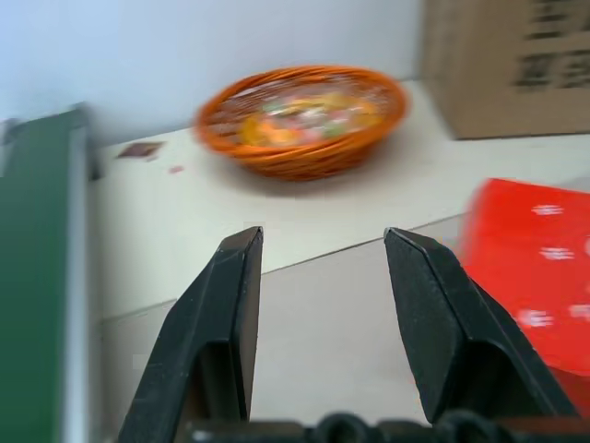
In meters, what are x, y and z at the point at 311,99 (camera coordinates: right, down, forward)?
(0.024, -0.173, 0.506)

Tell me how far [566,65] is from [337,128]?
0.924 feet

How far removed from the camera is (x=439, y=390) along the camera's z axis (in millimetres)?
69

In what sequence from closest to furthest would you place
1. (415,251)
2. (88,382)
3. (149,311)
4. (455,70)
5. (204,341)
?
(204,341) < (415,251) < (88,382) < (149,311) < (455,70)

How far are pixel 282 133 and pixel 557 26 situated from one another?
336 mm

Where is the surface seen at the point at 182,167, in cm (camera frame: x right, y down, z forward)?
(-15.8, -7.8, 51.1)

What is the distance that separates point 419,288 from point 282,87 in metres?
0.54

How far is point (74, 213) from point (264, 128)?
0.799 feet

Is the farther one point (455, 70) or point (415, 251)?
point (455, 70)

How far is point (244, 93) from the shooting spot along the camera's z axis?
555 mm

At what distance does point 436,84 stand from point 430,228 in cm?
28.0

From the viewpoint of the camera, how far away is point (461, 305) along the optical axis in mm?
65

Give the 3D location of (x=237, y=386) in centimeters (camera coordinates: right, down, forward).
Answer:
(-1.0, 3.0, 6.6)

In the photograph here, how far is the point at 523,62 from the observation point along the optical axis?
0.42 meters

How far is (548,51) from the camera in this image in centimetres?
41.6

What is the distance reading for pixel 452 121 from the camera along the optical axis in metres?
0.48

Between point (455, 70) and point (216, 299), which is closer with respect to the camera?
point (216, 299)

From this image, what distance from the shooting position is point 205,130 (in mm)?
459

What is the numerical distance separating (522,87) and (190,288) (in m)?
0.51

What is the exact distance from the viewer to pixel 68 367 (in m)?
0.19

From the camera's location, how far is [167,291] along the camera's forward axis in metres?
0.33

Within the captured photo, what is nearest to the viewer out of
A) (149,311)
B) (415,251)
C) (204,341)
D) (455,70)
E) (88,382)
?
(204,341)

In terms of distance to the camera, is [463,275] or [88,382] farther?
[88,382]
